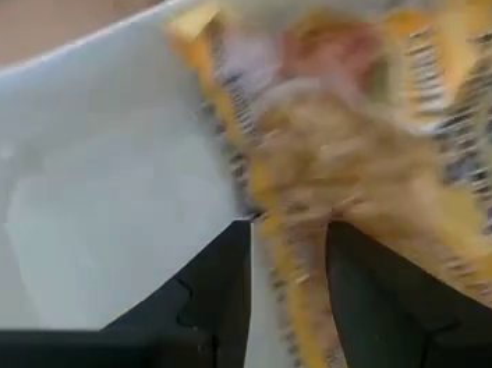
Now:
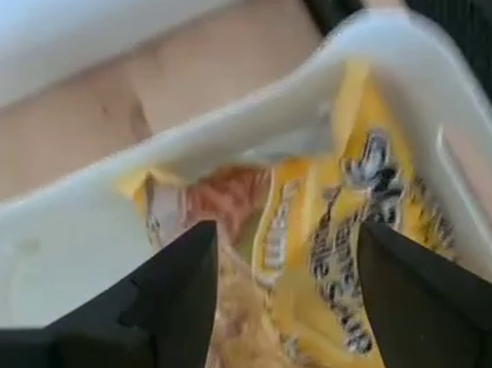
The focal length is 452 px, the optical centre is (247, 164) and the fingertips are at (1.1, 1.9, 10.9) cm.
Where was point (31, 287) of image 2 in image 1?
[37, 203]
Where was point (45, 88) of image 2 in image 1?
out of view
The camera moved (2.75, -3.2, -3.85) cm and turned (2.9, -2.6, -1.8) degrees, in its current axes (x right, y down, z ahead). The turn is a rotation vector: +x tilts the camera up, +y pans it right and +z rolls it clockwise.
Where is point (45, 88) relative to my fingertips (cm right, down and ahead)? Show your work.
In image 1: out of view, so can't triangulate
Depth ≈ 21.9 cm
Right of the camera = (x − centre x) × depth ÷ focal length = (45 − 247) × 21.9 ÷ 452 = -9.8 cm
Down from the camera = (y − centre y) × depth ÷ focal length = (88 − 164) × 21.9 ÷ 452 = -3.7 cm
Offset = (right, down, depth) − fingertips = (-9.8, -3.7, 21.9) − (1.1, 1.9, 10.9) = (-10.9, -5.6, 11.0) cm
Would the fingertips close on that exact spot? no
